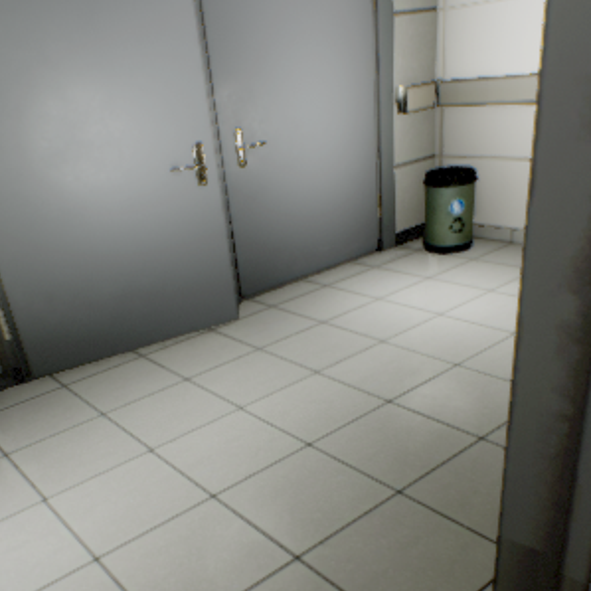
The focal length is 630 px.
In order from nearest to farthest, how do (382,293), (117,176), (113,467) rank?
(113,467), (117,176), (382,293)

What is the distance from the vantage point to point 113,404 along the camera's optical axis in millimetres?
3178

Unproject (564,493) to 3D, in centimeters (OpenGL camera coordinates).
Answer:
(43, -32, -100)

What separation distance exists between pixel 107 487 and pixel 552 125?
215 centimetres

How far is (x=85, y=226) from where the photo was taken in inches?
137

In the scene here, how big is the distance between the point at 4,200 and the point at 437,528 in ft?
8.52

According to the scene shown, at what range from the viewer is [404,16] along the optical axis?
16.5 ft

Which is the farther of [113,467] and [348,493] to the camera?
[113,467]

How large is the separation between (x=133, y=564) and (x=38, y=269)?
192 cm

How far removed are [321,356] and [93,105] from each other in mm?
1722

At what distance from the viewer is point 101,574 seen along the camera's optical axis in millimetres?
1965

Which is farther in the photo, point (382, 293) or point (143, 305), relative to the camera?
point (382, 293)

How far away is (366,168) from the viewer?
504cm

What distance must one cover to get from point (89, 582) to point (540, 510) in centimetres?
153

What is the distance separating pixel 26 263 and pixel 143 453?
1.31m

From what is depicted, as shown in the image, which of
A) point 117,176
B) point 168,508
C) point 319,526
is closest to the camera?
point 319,526

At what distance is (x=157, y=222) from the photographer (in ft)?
12.1

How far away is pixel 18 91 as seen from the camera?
3.21 m

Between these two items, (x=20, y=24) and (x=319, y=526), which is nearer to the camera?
(x=319, y=526)

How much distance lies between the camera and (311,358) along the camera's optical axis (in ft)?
11.4

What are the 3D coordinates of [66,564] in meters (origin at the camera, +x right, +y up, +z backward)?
(-0.80, -0.94, -2.03)

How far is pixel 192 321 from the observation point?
393cm

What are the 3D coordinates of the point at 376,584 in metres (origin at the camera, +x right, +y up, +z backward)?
(0.25, -0.89, -1.83)
